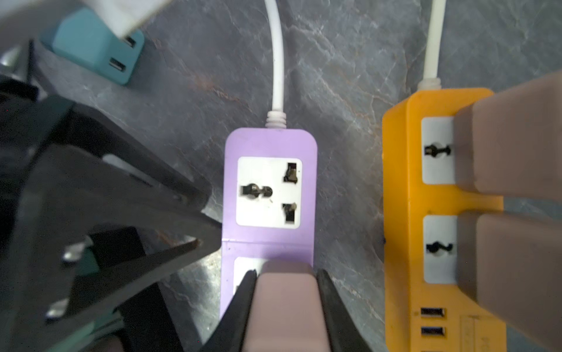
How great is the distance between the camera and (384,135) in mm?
137

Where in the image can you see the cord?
(278, 61)

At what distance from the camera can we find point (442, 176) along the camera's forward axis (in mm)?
106

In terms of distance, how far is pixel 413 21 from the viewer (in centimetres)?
13.9

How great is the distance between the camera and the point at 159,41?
0.15 meters

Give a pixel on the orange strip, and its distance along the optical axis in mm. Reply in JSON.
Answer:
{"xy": [404, 213], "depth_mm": 111}

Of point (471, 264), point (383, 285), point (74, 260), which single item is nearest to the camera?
point (74, 260)

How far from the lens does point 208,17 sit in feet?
0.49

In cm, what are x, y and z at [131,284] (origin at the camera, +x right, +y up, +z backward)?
(-6.6, -4.6, -8.5)

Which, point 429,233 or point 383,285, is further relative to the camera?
point 383,285

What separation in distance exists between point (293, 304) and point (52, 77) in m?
0.24

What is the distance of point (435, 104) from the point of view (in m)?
0.11

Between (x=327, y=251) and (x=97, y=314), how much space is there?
4.77 inches

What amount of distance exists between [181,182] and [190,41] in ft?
0.33

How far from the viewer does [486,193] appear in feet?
0.29

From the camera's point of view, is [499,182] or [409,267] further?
[409,267]

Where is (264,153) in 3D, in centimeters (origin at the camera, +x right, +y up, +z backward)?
(-1.0, 0.8, -10.3)

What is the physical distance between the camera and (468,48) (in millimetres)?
136

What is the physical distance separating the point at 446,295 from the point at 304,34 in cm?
17.4
